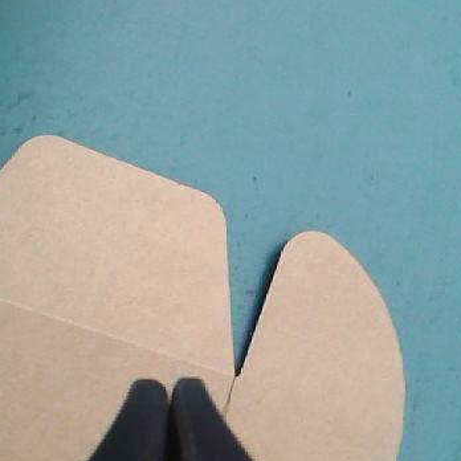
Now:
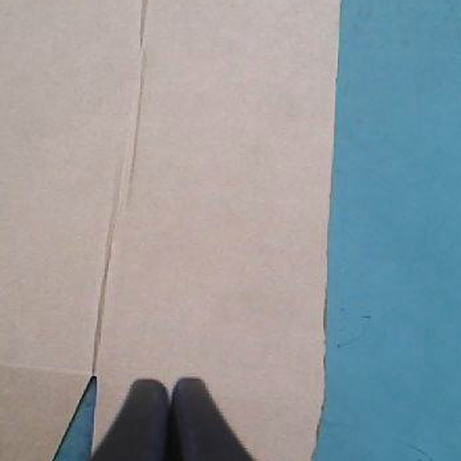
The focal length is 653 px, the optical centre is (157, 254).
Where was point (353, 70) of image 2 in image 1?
out of view
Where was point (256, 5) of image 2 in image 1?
out of view
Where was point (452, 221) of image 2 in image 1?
out of view
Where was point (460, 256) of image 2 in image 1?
out of view
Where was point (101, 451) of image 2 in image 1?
on the gripper
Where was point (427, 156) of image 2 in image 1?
out of view
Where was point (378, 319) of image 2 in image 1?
out of view
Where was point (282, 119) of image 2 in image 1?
out of view
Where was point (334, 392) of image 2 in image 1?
out of view
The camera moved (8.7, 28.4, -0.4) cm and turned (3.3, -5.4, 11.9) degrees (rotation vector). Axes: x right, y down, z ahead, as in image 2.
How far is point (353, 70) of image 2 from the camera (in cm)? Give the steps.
Match in image 1: out of view, so can't triangulate
Depth by eye ≈ 33.5 cm
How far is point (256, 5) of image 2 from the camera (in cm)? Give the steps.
Match in image 1: out of view, so can't triangulate
Depth by eye ≈ 34.4 cm
